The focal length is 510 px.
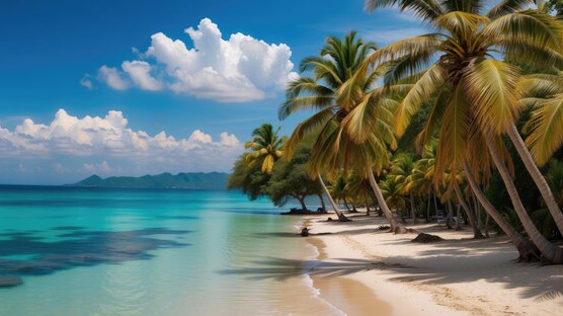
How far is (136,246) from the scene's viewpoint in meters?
22.9

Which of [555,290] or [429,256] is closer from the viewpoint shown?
[555,290]

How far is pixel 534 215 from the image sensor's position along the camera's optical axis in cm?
1540

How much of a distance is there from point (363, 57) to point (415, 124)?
643 cm

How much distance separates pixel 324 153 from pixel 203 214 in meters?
36.4

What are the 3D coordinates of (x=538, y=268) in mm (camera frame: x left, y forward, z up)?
(-5894, 11690, -2546)

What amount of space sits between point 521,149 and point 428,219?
77.0 feet

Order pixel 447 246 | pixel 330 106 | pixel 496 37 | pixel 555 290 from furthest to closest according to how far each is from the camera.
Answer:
pixel 330 106
pixel 447 246
pixel 496 37
pixel 555 290

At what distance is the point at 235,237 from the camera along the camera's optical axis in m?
26.9

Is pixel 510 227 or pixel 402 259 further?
pixel 402 259

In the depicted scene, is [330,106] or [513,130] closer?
[513,130]

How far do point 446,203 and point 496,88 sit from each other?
23.6m

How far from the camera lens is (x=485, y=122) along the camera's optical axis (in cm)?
1039

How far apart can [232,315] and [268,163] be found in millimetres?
43847

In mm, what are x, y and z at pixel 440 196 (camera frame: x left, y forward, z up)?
(-8194, 26115, -2003)

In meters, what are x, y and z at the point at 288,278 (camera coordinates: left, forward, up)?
(-0.18, 13.81, -3.27)

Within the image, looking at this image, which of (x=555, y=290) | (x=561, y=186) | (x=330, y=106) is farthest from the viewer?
(x=330, y=106)

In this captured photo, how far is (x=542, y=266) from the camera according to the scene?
11.8 meters

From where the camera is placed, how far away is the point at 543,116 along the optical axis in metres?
10.7

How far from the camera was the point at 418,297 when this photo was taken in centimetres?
1031

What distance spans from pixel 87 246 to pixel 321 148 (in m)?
11.5

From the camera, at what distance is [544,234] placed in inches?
606

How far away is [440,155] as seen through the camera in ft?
41.3
